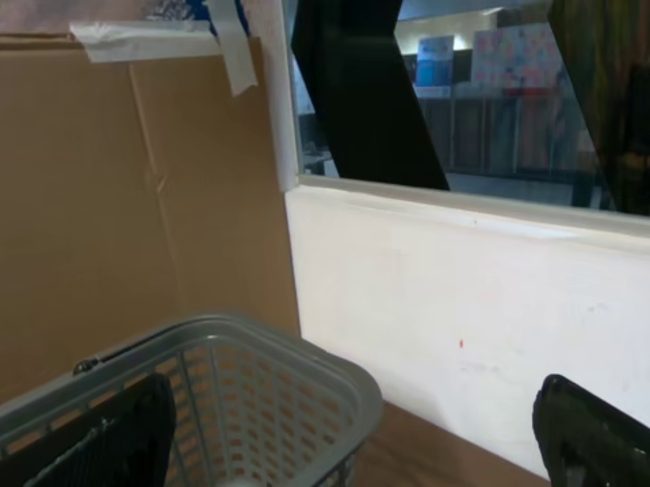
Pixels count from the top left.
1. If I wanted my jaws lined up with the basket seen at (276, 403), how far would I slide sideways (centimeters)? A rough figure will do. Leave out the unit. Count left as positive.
+8
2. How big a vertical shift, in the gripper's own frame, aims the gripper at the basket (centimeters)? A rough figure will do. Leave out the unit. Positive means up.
-31
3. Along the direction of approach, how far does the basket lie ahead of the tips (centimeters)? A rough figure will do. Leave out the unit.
30
